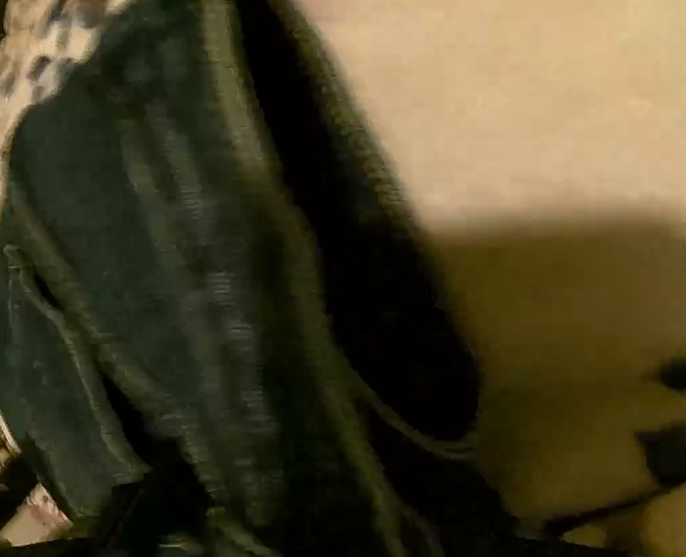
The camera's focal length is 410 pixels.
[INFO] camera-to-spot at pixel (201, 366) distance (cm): 8
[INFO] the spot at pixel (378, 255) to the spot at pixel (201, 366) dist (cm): 4
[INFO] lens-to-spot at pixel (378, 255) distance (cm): 8
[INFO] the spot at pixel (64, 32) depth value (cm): 14
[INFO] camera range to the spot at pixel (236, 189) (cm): 7
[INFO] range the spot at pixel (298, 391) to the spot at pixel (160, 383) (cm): 4
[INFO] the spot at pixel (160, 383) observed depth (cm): 9
